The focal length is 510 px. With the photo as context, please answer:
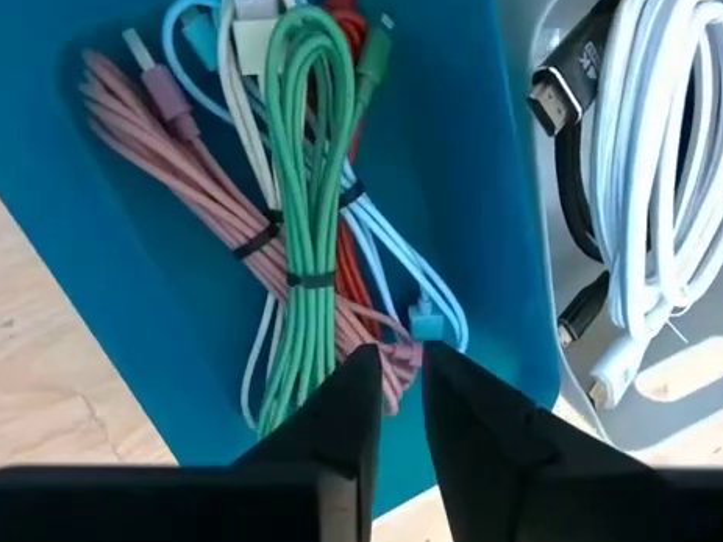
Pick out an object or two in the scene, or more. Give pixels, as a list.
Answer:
- green bundled cable (303, 225)

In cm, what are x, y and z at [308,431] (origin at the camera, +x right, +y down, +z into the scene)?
(-0.7, 2.1, 6.5)

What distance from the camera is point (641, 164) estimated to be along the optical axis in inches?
5.68

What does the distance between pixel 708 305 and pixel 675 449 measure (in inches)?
5.80

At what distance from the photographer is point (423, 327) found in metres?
0.194

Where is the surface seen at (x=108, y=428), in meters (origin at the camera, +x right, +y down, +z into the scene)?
(-0.102, 0.063, 0.199)

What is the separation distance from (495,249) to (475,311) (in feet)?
0.107

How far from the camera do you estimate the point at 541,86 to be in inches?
5.51

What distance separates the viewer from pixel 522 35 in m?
0.147

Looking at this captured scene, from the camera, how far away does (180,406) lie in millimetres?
160

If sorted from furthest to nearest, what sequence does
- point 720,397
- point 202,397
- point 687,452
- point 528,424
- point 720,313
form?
point 687,452
point 720,313
point 720,397
point 202,397
point 528,424

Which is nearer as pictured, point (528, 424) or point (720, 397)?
point (528, 424)

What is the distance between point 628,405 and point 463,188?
10.8cm

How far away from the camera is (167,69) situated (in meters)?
0.149

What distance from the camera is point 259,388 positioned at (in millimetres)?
191

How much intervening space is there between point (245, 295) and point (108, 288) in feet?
0.166

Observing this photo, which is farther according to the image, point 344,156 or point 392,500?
point 392,500

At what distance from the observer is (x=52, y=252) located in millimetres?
125
